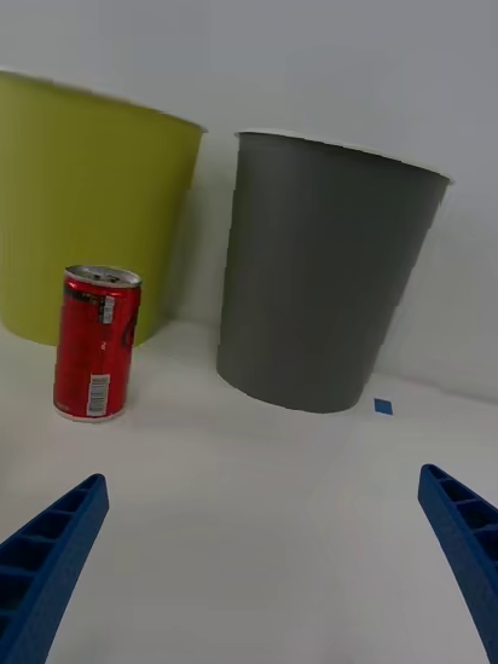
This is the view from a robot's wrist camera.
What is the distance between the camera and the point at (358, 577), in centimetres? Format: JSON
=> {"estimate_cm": 25.3}
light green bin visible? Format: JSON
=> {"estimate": true}
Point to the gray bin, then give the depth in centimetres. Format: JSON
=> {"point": [320, 278], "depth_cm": 39.5}
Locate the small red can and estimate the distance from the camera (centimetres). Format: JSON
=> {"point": [94, 341], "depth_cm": 32.2}
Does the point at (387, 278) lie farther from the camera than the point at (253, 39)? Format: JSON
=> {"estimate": false}
